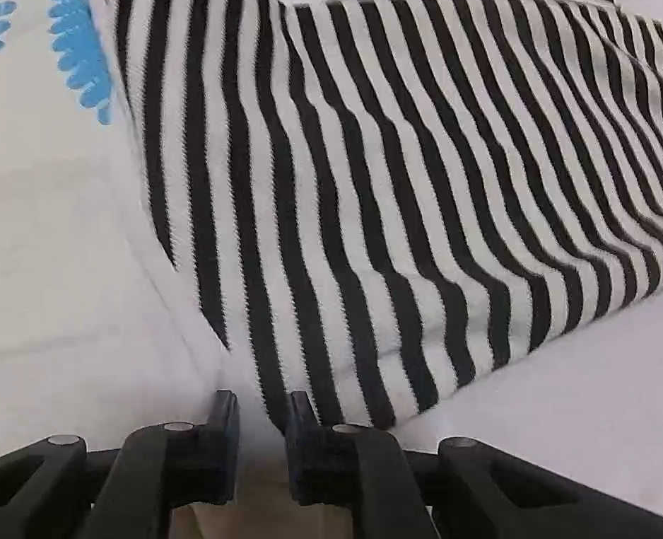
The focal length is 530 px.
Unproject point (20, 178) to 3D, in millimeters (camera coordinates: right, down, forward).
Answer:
(-131, -40, 195)

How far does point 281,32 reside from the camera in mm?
218

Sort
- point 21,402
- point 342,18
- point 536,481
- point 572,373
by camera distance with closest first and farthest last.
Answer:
point 536,481 < point 21,402 < point 572,373 < point 342,18

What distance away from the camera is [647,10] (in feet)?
0.931

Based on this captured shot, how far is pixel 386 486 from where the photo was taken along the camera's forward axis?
0.082 meters

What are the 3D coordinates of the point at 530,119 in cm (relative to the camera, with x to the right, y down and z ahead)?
(9.3, -6.8, 22.6)

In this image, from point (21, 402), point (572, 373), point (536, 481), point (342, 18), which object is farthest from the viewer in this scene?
point (342, 18)

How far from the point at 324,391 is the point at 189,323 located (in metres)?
0.054

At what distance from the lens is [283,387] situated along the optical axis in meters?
0.174

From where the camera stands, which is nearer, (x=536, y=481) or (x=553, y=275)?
(x=536, y=481)

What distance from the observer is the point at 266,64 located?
20.9cm

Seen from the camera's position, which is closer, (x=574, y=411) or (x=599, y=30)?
(x=574, y=411)

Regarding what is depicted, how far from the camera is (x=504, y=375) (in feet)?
0.629

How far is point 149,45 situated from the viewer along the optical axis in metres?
0.186

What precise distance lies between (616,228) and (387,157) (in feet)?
0.361

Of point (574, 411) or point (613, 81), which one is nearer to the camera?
point (574, 411)

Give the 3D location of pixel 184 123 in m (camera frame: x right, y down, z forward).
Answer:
(-0.056, -0.057, 0.194)

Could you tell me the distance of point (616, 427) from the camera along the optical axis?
0.191 meters

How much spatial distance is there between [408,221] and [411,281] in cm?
2.5

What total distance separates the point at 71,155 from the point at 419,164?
0.145m

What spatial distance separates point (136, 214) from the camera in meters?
0.196

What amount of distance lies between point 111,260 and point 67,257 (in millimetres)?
19

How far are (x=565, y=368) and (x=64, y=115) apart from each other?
0.781 feet
